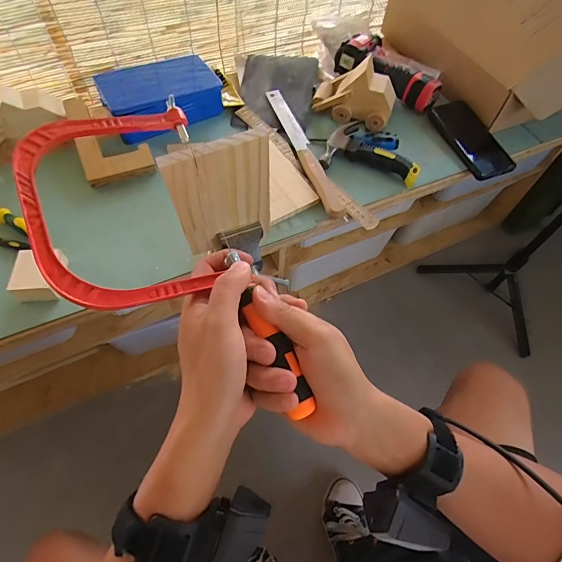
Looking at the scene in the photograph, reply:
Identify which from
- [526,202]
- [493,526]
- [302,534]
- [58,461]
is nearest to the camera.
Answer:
[493,526]

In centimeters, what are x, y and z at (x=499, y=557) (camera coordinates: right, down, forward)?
(18.5, 23.4, 31.9)

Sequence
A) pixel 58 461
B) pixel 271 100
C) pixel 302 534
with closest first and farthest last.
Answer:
pixel 271 100 < pixel 302 534 < pixel 58 461

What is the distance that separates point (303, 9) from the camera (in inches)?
29.04

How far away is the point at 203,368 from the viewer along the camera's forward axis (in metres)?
0.256

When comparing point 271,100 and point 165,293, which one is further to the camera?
point 271,100

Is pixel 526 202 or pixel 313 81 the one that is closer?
pixel 313 81

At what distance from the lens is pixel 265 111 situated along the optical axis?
667 millimetres

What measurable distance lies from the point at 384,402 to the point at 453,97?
0.658 m

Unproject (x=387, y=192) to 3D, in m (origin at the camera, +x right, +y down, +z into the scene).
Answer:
(0.172, -0.144, 0.614)

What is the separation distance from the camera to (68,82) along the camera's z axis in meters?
0.667

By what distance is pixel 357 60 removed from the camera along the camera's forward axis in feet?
2.253

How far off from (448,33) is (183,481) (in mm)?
869

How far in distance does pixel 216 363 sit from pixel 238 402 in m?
0.038

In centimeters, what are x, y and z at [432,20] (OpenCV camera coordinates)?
(30.1, -51.6, 75.5)

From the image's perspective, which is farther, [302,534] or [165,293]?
[302,534]

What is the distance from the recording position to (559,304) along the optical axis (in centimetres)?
113.2

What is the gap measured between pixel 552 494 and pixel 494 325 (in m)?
0.967

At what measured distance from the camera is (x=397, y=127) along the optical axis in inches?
27.11

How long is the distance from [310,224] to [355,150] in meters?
0.151

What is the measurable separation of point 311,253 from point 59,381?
680 millimetres

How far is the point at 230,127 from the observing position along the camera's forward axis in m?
0.667

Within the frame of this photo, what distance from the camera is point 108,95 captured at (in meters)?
0.646
